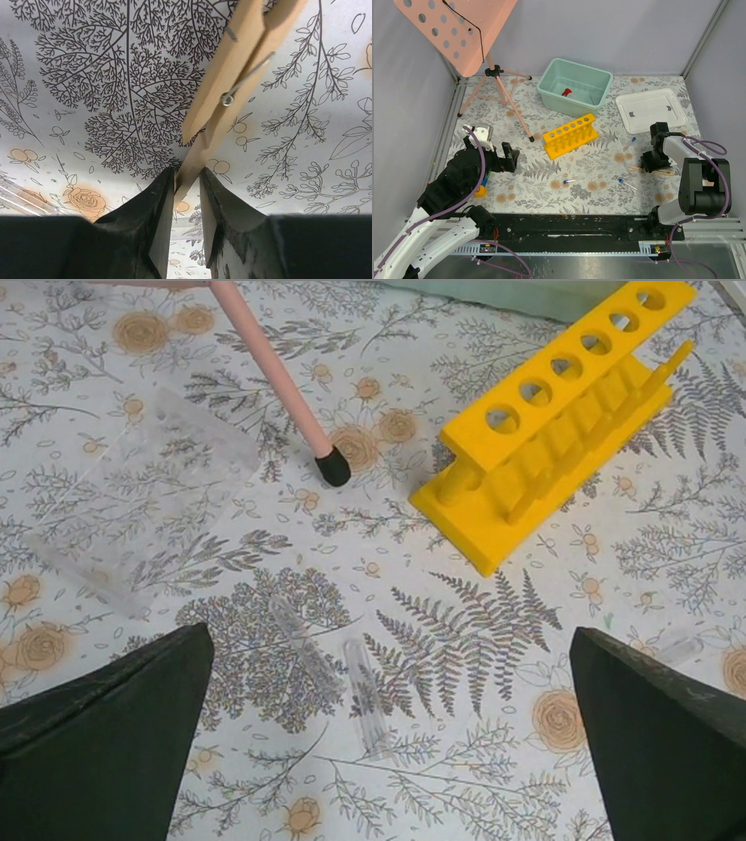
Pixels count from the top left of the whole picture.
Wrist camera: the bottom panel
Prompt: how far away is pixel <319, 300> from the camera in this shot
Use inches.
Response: 19.5 in

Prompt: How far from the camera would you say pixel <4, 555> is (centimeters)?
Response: 39.1 cm

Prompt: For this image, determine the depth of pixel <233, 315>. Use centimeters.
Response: 35.0 cm

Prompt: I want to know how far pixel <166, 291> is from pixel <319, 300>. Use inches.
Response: 4.7 in

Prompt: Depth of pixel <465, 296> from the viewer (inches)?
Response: 19.7 in

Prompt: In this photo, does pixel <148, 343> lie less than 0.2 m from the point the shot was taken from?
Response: Nope

